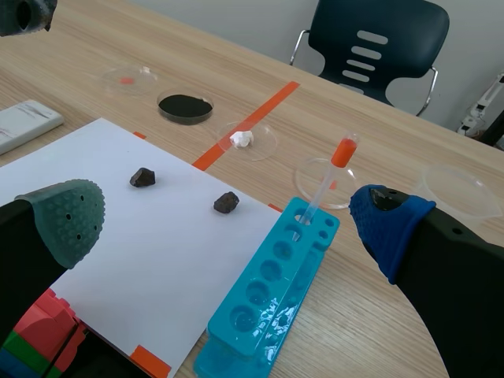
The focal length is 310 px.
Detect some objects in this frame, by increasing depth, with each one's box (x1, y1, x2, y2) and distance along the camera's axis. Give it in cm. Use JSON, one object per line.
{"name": "green toy block", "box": [3, 331, 61, 378], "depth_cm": 18.8}
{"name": "blue test tube rack", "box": [194, 198, 339, 378], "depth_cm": 20.4}
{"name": "red toy block", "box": [14, 289, 85, 372], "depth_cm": 20.7}
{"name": "plastic pipette", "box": [299, 133, 359, 224], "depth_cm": 22.9}
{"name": "white paper sheet", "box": [0, 119, 279, 378], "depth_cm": 32.7}
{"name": "dark rock", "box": [213, 192, 239, 213], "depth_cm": 35.1}
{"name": "dark rock", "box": [130, 168, 156, 187], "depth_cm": 35.8}
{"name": "white plastic device", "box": [0, 100, 64, 155], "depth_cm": 38.7}
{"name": "clear petri dish", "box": [294, 158, 360, 209], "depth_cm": 42.6}
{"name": "clear petri dish", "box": [413, 165, 502, 228], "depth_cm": 46.1}
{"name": "clear petri dish", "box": [216, 121, 278, 161], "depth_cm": 46.3}
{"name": "petri dish with black powder", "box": [158, 87, 213, 125], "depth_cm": 48.8}
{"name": "clear petri dish", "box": [102, 65, 158, 96], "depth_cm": 52.1}
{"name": "dark blue chair", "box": [290, 0, 450, 116], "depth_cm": 111.6}

